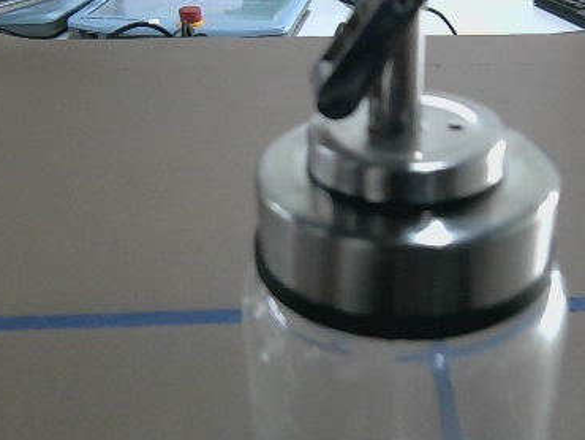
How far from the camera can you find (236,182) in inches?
18.05

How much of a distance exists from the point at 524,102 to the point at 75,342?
0.378 meters

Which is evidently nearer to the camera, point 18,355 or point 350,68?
point 350,68

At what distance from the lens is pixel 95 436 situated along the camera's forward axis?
0.292m

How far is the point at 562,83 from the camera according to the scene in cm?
58.1

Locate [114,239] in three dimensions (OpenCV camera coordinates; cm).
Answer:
(-9.6, 1.1, 41.0)

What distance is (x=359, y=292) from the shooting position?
12.5 cm

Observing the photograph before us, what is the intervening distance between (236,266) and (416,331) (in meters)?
0.261

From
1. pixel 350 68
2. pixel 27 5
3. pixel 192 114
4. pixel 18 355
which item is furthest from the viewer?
pixel 27 5

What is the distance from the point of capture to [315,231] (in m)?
0.124

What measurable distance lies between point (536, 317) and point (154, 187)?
328 mm

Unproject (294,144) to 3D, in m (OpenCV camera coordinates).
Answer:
(0.000, -0.014, 0.141)

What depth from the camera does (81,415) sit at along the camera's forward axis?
0.989 feet

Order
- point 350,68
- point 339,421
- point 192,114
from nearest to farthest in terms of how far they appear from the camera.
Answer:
1. point 350,68
2. point 339,421
3. point 192,114

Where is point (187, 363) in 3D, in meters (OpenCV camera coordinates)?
(-0.045, 0.062, 0.324)

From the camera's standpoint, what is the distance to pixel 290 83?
59.6 centimetres

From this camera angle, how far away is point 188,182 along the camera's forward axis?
0.460 m

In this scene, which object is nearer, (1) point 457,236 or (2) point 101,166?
(1) point 457,236

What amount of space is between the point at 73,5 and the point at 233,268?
772 millimetres

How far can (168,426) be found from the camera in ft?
0.965

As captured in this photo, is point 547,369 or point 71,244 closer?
point 547,369

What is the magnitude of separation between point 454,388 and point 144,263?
0.273 meters

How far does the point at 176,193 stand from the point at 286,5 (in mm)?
646
